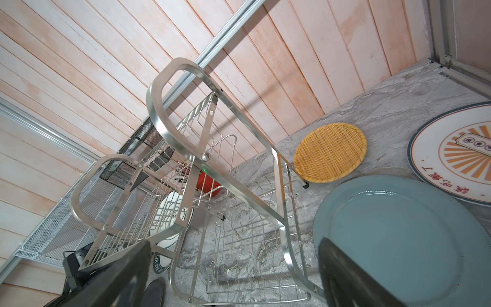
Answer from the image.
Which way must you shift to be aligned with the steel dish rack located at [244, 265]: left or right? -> right
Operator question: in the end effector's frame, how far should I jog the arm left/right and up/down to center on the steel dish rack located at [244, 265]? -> right by 3.3 centimetres; down by 37.3 centimetres
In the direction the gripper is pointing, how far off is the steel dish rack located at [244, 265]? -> 21.6 centimetres
